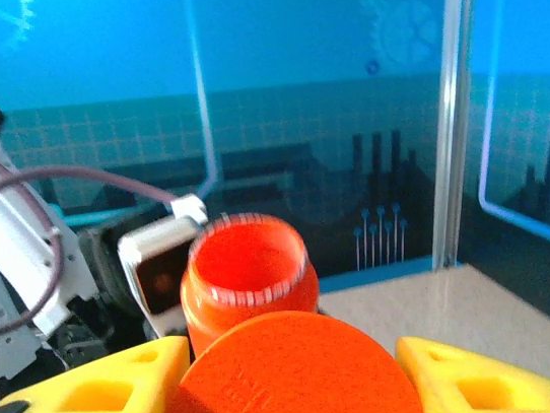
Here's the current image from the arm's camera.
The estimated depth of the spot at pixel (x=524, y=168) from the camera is 67.8 centimeters.
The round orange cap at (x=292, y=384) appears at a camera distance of 7.1 centimeters.
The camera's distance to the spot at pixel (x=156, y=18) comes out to 65.3 centimeters.
